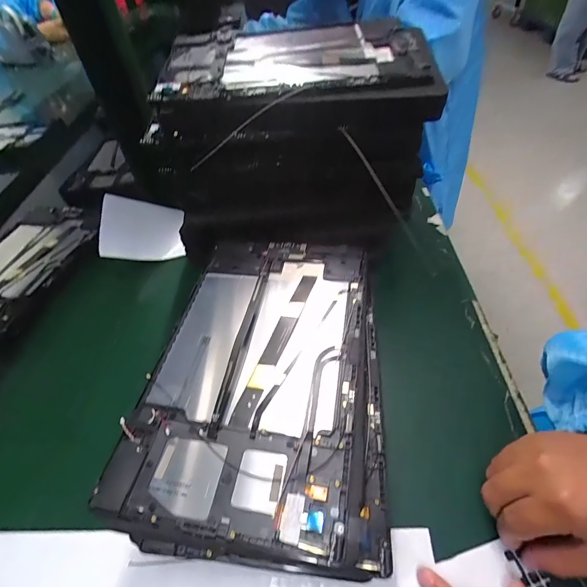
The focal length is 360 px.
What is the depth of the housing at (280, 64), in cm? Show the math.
Edges: (150, 92), (446, 87)
Actual size ≈ 27.7 cm
Size in pixels = √((446 - 150)² + (92 - 87)²) = 296 px
Depth = focal length × actual size / size in pixels = 360 × 27.7 / 296 = 33.7 cm
